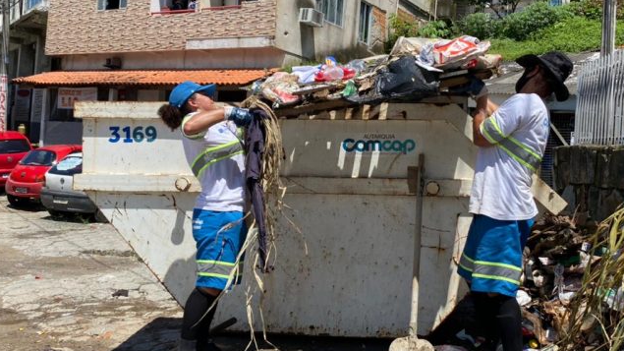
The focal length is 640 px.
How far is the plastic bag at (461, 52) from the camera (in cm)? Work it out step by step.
Endpoints: (433, 57), (490, 44)
Actual size: about 31.2 cm
Size in the image = sqrt((490 - 433)^2 + (57 - 44)^2) = 58 px
Depth = focal length * actual size / size in the image = 640 * 31.2 / 58 = 344.3 cm
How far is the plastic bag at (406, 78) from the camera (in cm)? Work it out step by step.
Endpoints: (375, 82), (438, 82)
Actual size: about 33.4 cm
Size in the image = 438 - 375 = 63 px
Depth = focal length * actual size / size in the image = 640 * 33.4 / 63 = 339.3 cm
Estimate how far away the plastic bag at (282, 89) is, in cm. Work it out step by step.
Endpoints: (260, 87), (299, 87)
Actual size: about 22.9 cm
Size in the image = 299 - 260 = 39 px
Depth = focal length * actual size / size in the image = 640 * 22.9 / 39 = 375.8 cm
